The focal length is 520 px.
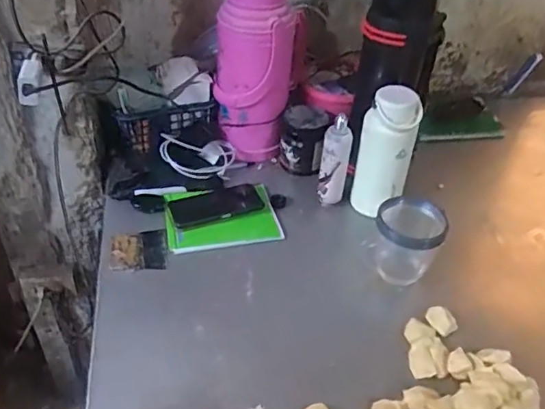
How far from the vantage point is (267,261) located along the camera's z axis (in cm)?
91.9

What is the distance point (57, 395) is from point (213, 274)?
971mm

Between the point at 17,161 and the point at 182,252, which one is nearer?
the point at 182,252

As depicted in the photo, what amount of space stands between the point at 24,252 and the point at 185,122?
51.0cm

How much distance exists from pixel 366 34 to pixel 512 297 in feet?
1.75

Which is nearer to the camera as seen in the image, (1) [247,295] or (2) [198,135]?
(1) [247,295]

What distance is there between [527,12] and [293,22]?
62.6cm

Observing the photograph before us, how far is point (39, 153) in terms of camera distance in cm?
100.5

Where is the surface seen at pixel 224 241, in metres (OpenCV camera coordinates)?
(-0.087, 0.065, 0.931)

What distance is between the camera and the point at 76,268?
1.24 meters

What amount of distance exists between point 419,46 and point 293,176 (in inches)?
13.57

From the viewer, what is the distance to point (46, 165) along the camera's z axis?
1.03m

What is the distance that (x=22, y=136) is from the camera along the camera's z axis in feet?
3.15

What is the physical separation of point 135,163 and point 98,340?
0.44 meters

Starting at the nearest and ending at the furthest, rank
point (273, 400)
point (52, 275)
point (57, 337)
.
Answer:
1. point (273, 400)
2. point (52, 275)
3. point (57, 337)

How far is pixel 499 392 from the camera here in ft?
2.27

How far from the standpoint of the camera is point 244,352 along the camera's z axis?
806 mm

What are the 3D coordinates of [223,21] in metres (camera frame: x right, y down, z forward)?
(-0.101, -0.369, 1.053)

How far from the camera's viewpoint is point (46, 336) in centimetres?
141.6

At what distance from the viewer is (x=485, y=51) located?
132.8 centimetres

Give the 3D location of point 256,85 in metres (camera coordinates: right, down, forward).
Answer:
(-0.033, -0.237, 1.049)

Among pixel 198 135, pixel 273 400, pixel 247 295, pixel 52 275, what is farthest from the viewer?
pixel 52 275

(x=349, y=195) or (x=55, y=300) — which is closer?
(x=349, y=195)
